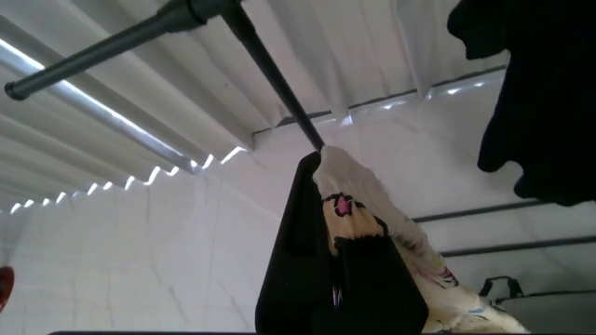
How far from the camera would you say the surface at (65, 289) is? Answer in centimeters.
roughly 181 centimeters

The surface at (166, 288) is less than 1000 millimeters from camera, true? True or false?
false

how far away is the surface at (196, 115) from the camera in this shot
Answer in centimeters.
roughly 143 centimeters

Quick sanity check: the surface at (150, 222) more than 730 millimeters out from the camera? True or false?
true

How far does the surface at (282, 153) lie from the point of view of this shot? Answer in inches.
roughly 63 inches

